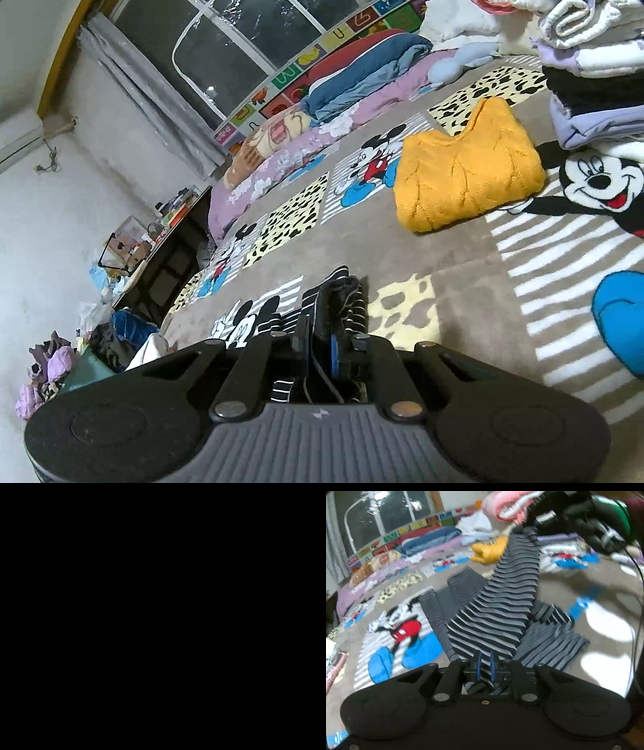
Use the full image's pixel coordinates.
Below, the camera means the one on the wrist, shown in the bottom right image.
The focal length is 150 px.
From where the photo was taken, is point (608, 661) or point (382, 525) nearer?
point (608, 661)

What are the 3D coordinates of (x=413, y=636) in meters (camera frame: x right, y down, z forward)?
(-0.159, 0.038, 0.297)

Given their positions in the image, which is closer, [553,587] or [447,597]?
[553,587]

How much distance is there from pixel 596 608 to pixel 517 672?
261 millimetres

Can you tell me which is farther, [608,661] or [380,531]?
[380,531]

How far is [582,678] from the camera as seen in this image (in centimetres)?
15.5

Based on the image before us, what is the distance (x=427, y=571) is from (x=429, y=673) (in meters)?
0.754

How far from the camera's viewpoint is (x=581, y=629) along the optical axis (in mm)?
216

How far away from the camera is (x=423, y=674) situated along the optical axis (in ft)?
0.254

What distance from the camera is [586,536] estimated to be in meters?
0.181

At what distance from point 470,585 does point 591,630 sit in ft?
0.982

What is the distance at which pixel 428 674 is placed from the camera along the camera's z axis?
7.8cm

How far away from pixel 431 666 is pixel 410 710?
0.042 meters

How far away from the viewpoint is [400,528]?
1.201 meters

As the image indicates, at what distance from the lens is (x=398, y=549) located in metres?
1.069

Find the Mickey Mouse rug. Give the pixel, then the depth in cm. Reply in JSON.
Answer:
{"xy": [405, 630], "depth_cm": 32.2}

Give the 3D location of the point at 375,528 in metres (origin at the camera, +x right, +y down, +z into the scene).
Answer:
(-1.238, -1.015, 1.070)

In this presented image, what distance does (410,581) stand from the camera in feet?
2.191
